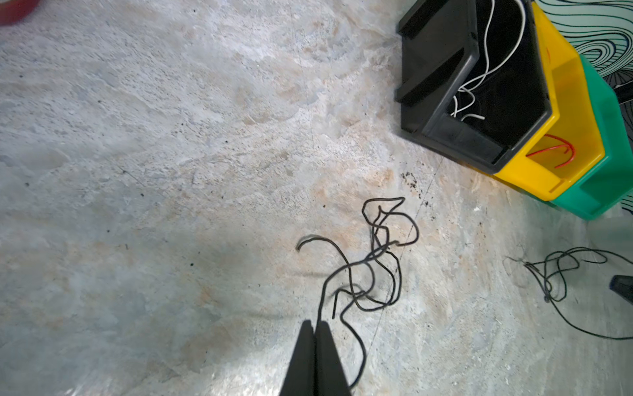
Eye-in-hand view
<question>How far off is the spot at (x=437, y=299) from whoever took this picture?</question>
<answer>0.210 meters</answer>
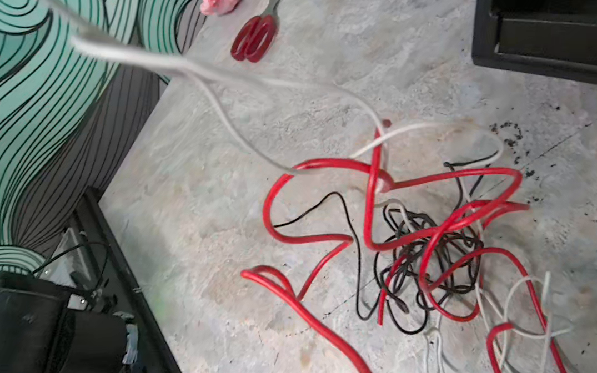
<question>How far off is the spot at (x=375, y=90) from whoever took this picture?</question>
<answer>0.309 meters</answer>
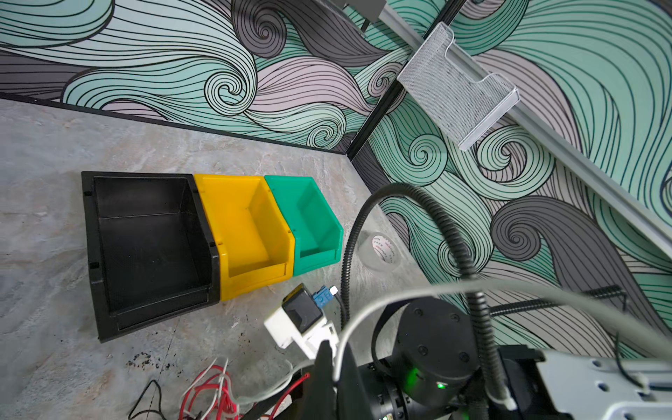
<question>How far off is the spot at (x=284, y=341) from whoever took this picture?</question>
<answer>0.204 meters</answer>
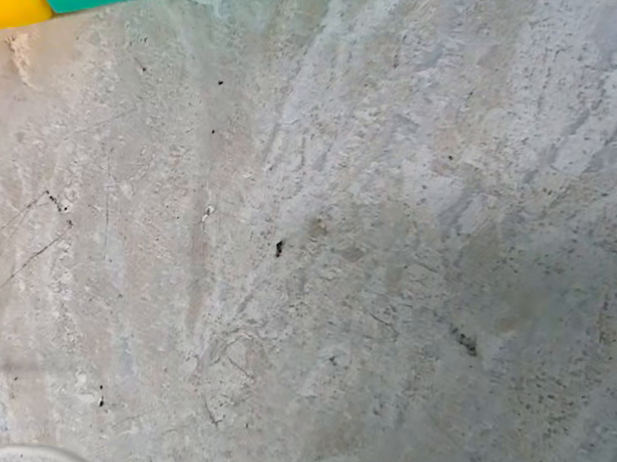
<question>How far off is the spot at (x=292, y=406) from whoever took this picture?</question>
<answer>0.185 meters</answer>
